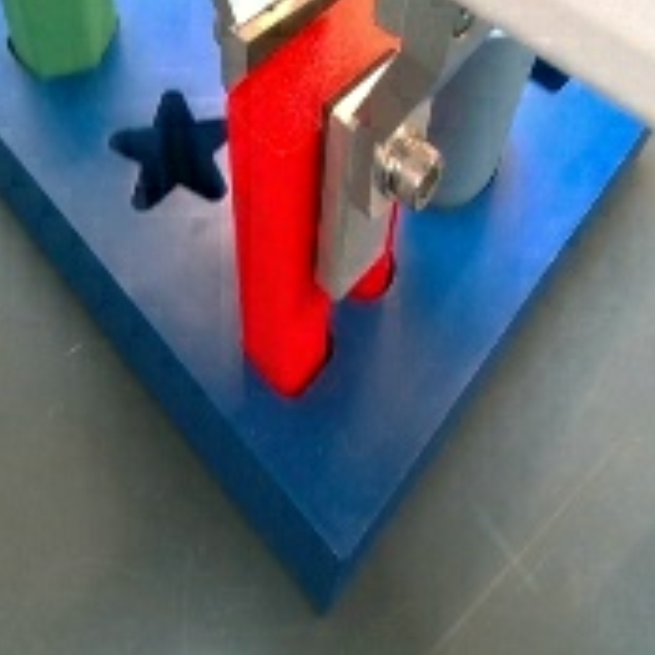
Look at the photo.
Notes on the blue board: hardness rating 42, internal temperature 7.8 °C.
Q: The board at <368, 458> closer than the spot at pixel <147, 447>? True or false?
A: true
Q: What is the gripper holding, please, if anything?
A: A red peg
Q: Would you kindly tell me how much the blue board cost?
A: Sorry, I can't tell from the photo
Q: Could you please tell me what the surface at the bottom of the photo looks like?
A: Grey, smooth and lightly scratched
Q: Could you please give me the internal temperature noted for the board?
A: 7.8 °C
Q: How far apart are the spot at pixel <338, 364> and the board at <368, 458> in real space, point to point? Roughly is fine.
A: 2 centimetres
